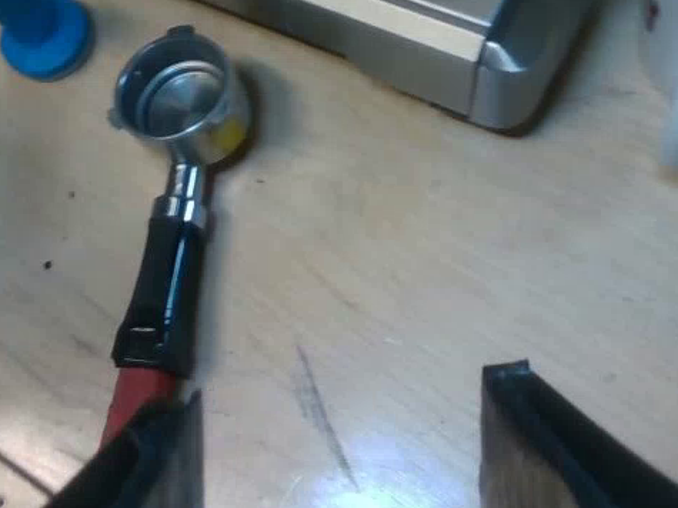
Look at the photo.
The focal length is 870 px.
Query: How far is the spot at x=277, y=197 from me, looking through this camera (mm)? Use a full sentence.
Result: Along the camera's viewing axis, the spot at x=277, y=197 is 417 mm out.
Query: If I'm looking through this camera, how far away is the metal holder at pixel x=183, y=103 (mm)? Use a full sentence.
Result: Along the camera's viewing axis, the metal holder at pixel x=183, y=103 is 420 mm out.
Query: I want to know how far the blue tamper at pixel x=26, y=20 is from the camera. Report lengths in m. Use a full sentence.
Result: The estimated depth of the blue tamper at pixel x=26, y=20 from the camera is 0.436 m.
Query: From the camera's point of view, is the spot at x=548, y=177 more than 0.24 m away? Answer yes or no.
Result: yes
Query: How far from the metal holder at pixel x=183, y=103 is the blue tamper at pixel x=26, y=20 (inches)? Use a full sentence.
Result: A string stretched from the blue tamper at pixel x=26, y=20 to the metal holder at pixel x=183, y=103 would measure 3.7 in.
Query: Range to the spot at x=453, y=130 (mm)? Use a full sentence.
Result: In camera coordinates, the spot at x=453, y=130 has a depth of 408 mm.
